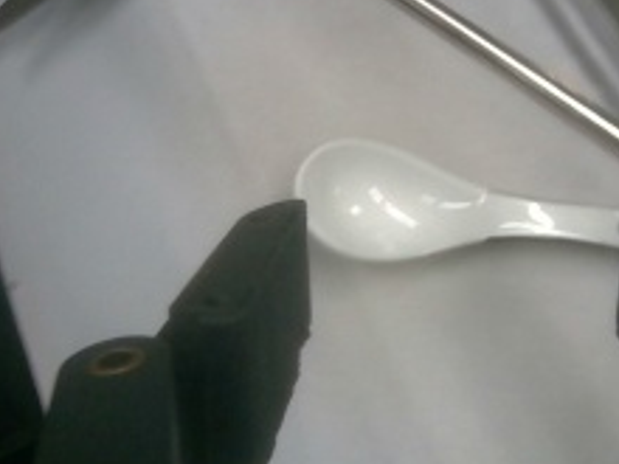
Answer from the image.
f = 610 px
- Say whether point (x=417, y=52) is located less than 0.2 m from the camera that shot this. Format: JSON
- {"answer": false}
- Camera distance of point (x=445, y=417) (m)? Format: JSON
- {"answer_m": 0.199}
- Guess how far point (x=496, y=237) is from the lens. In m, please. Format: JSON
- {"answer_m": 0.216}
- camera to point (x=384, y=395) distance pls
In m, please. Format: JSON
- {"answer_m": 0.204}
- What's the spatial distance between point (x=139, y=147) and point (x=384, y=395) (m)? Format: JSON
- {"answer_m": 0.128}
- What's the depth of point (x=431, y=260) in this frame (m)? Format: JSON
- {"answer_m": 0.216}
